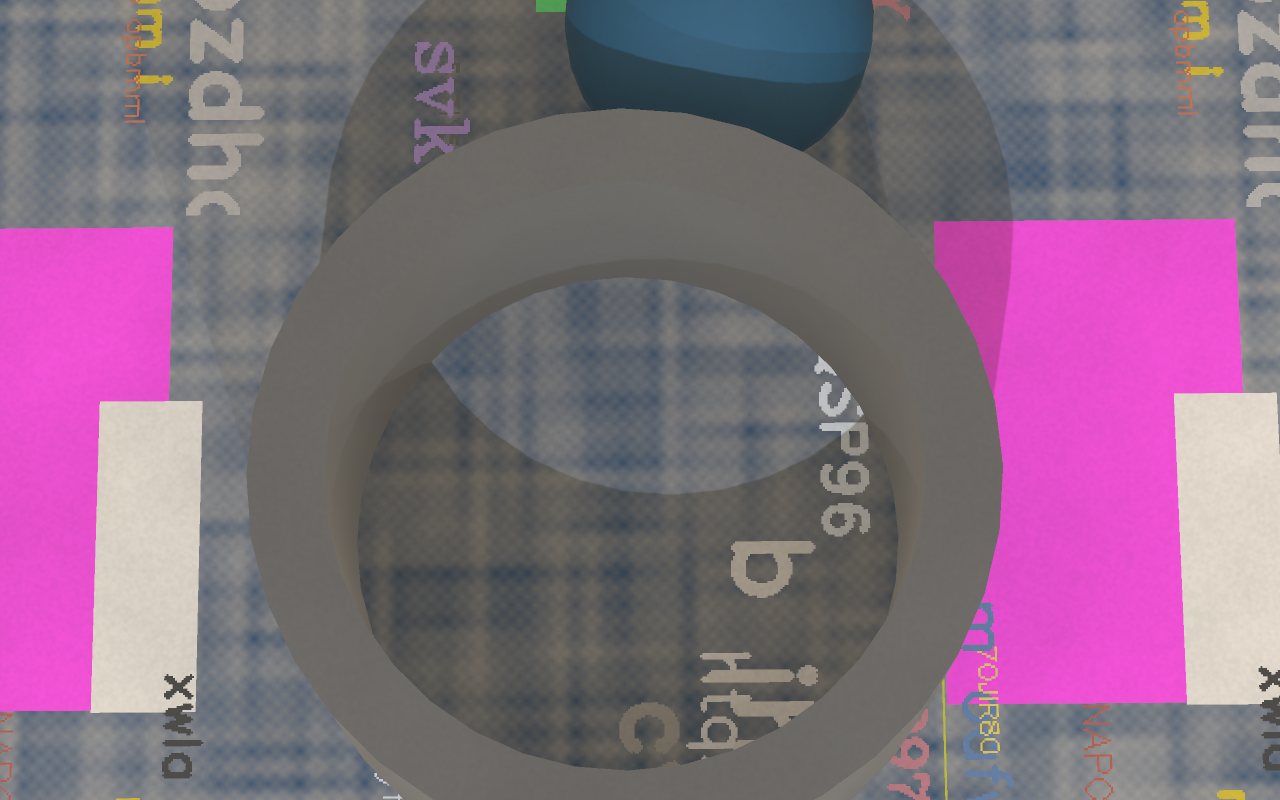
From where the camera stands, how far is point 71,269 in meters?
0.482

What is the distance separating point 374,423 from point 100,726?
5.7 centimetres

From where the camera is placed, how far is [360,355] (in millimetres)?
435

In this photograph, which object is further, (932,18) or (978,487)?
(932,18)

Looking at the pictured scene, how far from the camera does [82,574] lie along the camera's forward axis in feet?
1.549

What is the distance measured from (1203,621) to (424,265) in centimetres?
12.2

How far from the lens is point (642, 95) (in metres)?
0.452

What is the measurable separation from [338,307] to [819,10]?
0.077 metres

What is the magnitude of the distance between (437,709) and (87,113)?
0.388ft

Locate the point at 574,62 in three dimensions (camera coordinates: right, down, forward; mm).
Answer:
(-9, -46, 462)

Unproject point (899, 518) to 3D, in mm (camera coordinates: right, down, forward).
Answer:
(36, 16, 469)

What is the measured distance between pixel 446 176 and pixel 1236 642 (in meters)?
0.130

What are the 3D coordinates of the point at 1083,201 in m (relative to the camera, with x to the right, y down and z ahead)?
(0.064, -0.028, 0.483)

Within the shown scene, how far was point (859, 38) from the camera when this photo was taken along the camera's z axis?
0.458 meters

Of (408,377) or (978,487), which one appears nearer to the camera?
(978,487)

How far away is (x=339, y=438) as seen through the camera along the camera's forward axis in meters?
0.440

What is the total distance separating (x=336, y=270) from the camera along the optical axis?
43.2cm

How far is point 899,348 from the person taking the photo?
1.408 ft

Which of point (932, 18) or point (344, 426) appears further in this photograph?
point (932, 18)

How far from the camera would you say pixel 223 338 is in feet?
1.573

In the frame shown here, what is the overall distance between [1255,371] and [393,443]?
0.123 metres
